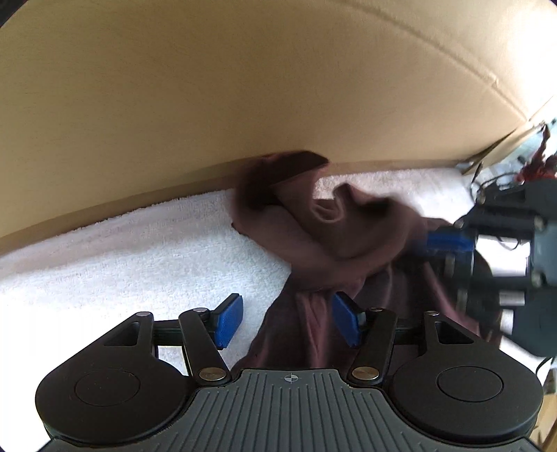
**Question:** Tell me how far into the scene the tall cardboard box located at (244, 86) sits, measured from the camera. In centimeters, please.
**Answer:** About 10.4 cm from the camera.

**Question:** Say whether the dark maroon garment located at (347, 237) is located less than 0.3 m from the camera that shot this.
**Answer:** Yep

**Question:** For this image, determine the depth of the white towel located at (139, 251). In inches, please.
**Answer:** The white towel located at (139, 251) sits about 6.2 in away.

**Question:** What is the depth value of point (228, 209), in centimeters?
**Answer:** Looks like 19.3 cm.

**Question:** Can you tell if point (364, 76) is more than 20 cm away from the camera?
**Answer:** Nope

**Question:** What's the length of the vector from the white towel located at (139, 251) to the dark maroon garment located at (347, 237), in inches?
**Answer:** It's about 5.7 in.

